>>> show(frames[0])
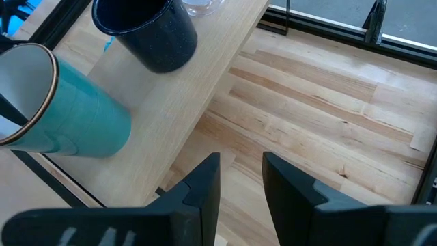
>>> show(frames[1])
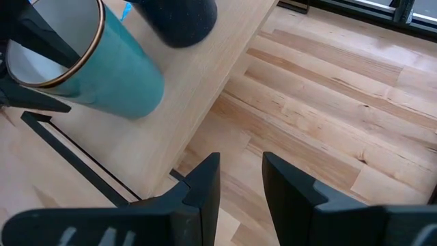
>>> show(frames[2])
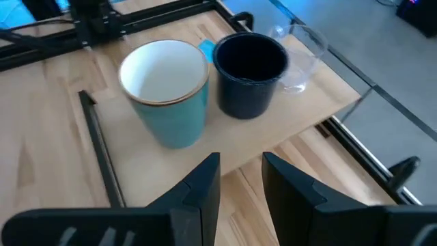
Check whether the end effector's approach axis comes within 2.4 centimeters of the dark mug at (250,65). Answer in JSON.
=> {"result": false}
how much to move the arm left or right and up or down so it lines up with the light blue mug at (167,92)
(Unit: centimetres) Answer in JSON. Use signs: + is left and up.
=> {"left_cm": 6.7, "up_cm": 0.7}
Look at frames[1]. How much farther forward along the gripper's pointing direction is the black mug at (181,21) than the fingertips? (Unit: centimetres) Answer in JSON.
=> {"result_cm": 16.9}
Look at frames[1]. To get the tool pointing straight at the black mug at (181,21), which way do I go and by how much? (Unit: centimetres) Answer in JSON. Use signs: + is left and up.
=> {"left_cm": 5.7, "up_cm": 7.6}
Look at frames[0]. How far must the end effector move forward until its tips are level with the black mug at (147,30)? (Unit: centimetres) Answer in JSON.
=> {"result_cm": 14.3}
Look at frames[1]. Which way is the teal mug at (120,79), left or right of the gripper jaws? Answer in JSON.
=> {"result": "left"}
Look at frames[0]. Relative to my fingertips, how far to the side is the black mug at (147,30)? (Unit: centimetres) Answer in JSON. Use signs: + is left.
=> {"left_cm": 8.6}
